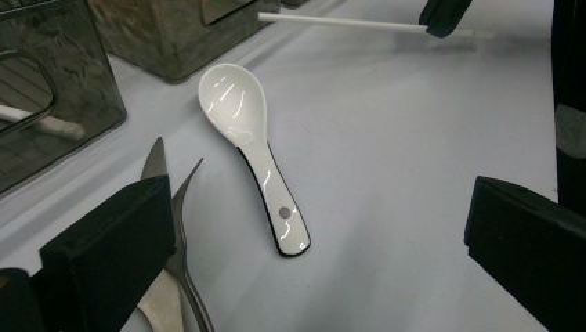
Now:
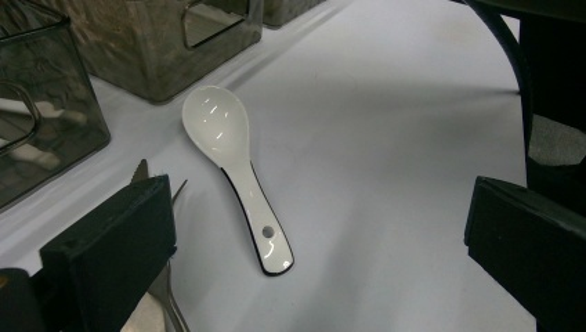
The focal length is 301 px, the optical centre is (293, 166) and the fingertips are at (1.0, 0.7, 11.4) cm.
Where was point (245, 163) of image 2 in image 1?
[262, 143]
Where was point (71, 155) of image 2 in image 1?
[88, 132]
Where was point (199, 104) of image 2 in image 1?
[216, 82]
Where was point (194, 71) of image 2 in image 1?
[210, 50]
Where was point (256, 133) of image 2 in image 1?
[273, 113]
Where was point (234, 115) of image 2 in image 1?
[251, 94]
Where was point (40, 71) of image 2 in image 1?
[58, 45]
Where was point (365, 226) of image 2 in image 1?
[382, 211]
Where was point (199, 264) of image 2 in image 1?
[215, 243]
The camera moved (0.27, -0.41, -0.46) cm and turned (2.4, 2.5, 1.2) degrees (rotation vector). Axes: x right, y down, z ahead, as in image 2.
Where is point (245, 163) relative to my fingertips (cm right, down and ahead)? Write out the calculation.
Match in image 1: (262, 143)
Lens distortion: small
Corrected for the turn = (262, 143) rotated by (-2.4, -2.5, -1.2) degrees = (248, 156)
Shift in y = 156 − 163 = -7 px, too small to triangulate
Estimated depth ≈ 19.1 cm
Right of the camera = (x − centre x) × depth ÷ focal length = (245 − 293) × 19.1 ÷ 301 = -3.0 cm
Down from the camera = (y − centre y) × depth ÷ focal length = (163 − 166) × 19.1 ÷ 301 = -0.2 cm
From the fingertips = (right, down, depth) − fingertips = (-3.0, -0.2, 19.1) − (1.0, 0.7, 11.4) = (-4.0, -0.9, 7.7) cm
Between the fingers? no
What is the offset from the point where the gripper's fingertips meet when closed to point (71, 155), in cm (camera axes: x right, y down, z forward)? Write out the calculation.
Match in image 1: (88, 132)
Lens distortion: small
Corrected for the turn = (88, 132) rotated by (-2.4, -2.5, -1.2) degrees = (68, 148)
Shift in y = 148 − 155 = -7 px, too small to triangulate
Estimated depth ≈ 17.5 cm
Right of the camera = (x − centre x) × depth ÷ focal length = (71 − 293) × 17.5 ÷ 301 = -12.9 cm
Down from the camera = (y − centre y) × depth ÷ focal length = (155 − 166) × 17.5 ÷ 301 = -0.6 cm
From the fingertips = (right, down, depth) − fingertips = (-12.9, -0.6, 17.5) − (1.0, 0.7, 11.4) = (-13.9, -1.3, 6.1) cm
Between the fingers? no
